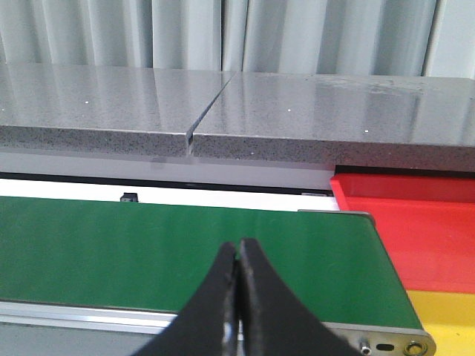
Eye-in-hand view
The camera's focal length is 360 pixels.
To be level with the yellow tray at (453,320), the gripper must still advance 17.0cm.
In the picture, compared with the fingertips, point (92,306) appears lower.
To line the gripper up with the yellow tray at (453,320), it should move 19.4cm to the right and 17.6cm down.
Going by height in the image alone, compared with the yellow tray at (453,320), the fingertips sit higher.
